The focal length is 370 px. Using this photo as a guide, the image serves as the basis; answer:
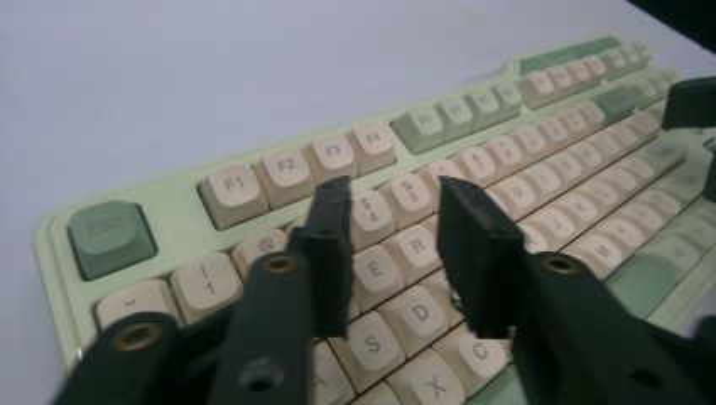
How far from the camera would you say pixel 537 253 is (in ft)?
0.24

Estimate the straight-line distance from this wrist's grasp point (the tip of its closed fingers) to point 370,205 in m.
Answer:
0.02

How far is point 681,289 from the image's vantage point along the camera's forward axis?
0.500ft

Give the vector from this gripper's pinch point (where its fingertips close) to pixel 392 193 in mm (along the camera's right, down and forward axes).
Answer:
(3, -5, 22)

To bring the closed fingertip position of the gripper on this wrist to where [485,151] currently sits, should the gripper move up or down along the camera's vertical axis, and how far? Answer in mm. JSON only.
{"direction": "up", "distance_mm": 25}

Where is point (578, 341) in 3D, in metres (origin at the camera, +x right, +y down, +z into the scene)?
(0.031, 0.020, 0.052)

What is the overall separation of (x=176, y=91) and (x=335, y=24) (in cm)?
12.6

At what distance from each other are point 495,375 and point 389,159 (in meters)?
0.09

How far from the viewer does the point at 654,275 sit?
147 mm

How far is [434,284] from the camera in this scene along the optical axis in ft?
0.40

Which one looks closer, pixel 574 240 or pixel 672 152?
pixel 574 240

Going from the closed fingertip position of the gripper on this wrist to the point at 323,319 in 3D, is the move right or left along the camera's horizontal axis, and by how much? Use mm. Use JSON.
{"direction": "left", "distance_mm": 17}

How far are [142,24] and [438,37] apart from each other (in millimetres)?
201

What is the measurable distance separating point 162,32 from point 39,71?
0.07 m

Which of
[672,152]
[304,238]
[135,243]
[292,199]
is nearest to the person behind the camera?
[304,238]

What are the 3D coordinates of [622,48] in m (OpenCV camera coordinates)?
(0.176, -0.103, 0.243)

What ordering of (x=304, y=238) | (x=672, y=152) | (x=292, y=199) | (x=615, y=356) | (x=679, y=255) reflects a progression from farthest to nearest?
(x=672, y=152) > (x=679, y=255) > (x=292, y=199) > (x=304, y=238) > (x=615, y=356)

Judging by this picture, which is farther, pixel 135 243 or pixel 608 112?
pixel 608 112

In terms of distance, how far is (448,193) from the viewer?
3.78 inches

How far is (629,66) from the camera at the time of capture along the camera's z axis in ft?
0.78

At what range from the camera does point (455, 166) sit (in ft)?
0.49

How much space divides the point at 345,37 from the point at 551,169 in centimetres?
16.4

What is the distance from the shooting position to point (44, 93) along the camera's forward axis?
17.2 centimetres

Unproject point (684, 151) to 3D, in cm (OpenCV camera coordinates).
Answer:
(18.2, -2.9, 20.3)

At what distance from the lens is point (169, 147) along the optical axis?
0.558 feet

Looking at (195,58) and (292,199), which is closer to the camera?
(292,199)

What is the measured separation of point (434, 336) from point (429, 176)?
0.196 feet
